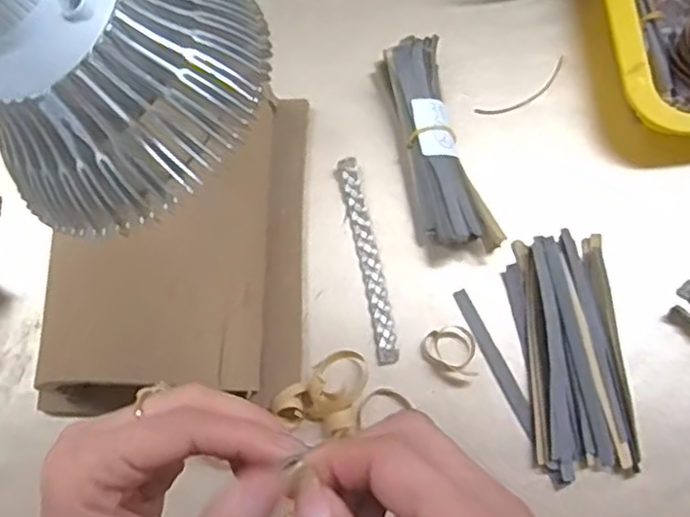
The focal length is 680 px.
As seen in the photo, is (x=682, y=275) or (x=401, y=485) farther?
(x=682, y=275)

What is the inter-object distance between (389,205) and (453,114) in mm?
81

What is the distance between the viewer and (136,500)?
0.258 metres

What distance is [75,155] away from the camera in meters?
0.178

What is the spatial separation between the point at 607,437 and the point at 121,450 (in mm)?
304

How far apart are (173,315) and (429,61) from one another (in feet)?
0.796

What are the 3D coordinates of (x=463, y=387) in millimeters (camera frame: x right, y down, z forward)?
(75, 81, 428)

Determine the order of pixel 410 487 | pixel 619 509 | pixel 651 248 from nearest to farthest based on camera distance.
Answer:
pixel 410 487, pixel 619 509, pixel 651 248

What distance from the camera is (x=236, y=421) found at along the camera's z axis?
0.230 m

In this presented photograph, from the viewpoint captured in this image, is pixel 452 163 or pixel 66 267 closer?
pixel 66 267

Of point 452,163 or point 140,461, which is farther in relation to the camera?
point 452,163

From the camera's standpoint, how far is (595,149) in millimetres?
473

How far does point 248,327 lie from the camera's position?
39.6cm

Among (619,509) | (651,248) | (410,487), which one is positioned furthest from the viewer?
(651,248)

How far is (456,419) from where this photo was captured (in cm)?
42.3

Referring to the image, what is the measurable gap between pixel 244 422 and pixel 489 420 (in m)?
0.231

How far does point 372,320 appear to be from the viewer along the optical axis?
435mm

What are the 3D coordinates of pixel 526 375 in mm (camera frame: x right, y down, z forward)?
(115, 73, 427)

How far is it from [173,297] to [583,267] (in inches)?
10.17

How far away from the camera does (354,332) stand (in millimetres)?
435

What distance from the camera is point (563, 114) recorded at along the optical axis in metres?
0.477

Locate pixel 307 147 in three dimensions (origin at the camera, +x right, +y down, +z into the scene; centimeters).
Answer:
(-2.6, -7.6, 46.5)

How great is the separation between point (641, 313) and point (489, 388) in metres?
0.116
